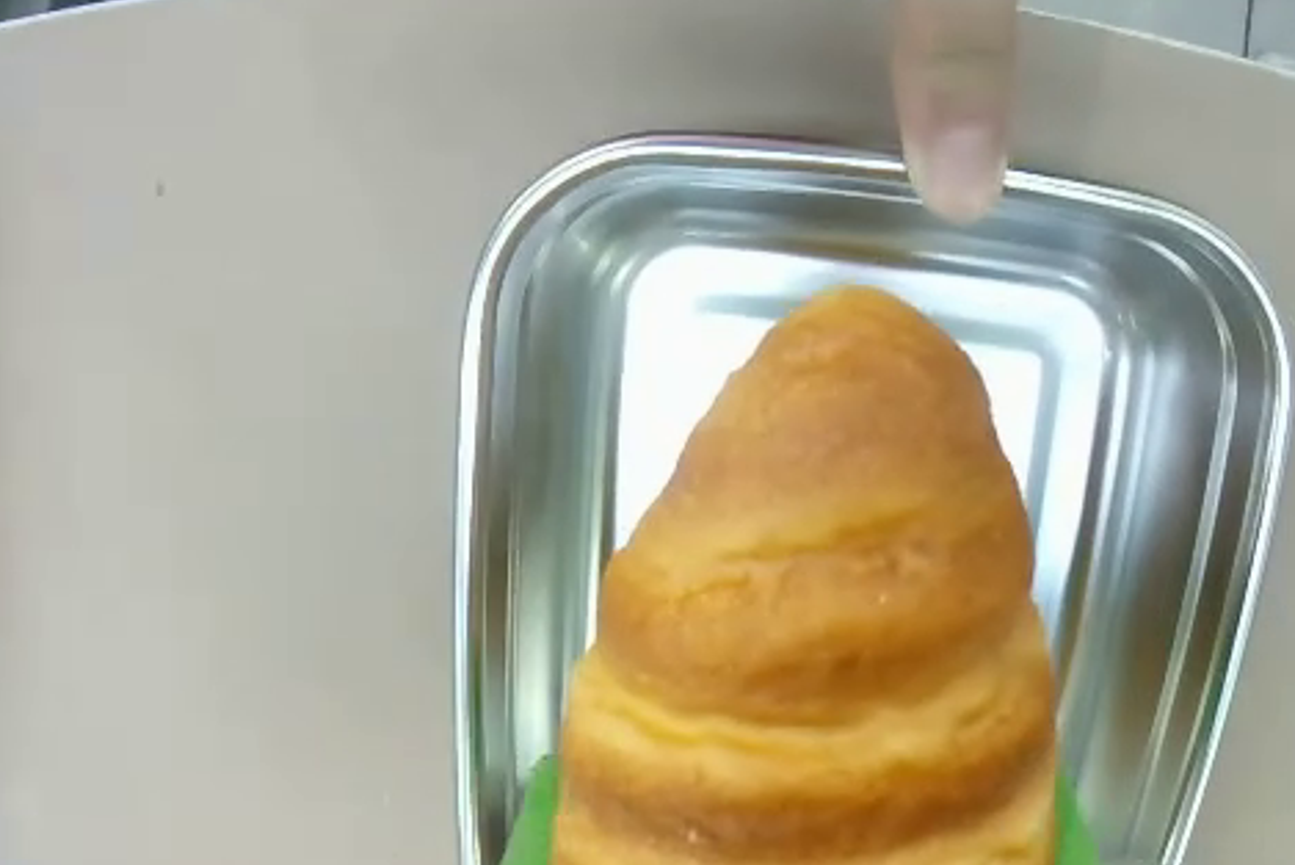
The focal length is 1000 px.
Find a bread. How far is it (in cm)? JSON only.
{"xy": [804, 822], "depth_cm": 9.2}
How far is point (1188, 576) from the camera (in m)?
0.162
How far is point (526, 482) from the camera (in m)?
0.162
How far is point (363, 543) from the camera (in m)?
0.205
